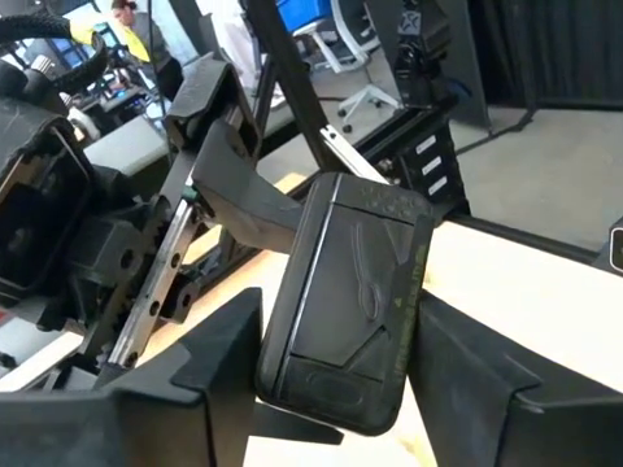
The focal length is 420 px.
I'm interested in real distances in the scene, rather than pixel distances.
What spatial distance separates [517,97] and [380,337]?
8.282 ft

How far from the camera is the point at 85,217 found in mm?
147

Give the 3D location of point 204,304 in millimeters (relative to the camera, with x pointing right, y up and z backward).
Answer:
(-152, -100, -588)

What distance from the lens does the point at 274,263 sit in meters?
0.60

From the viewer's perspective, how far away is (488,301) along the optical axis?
396 mm

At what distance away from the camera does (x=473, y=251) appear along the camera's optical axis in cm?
45.7

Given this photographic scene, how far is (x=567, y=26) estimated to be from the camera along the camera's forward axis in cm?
184.5

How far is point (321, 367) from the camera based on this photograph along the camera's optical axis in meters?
0.09

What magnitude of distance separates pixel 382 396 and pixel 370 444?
0.932 ft

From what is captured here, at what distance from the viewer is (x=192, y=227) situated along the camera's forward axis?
0.17 m

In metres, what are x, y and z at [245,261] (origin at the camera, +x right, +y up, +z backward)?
(-0.100, -0.042, -0.632)

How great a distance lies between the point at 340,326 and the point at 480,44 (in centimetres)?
250.9

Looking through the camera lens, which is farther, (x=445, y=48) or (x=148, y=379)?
(x=445, y=48)

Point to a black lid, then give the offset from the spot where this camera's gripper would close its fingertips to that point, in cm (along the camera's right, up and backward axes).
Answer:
(349, 305), offset (0.3, 0.5, 2.0)

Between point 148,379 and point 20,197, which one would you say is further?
point 20,197

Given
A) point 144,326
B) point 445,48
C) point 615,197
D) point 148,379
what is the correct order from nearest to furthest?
point 148,379, point 144,326, point 445,48, point 615,197

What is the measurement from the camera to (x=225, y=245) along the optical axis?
619 millimetres
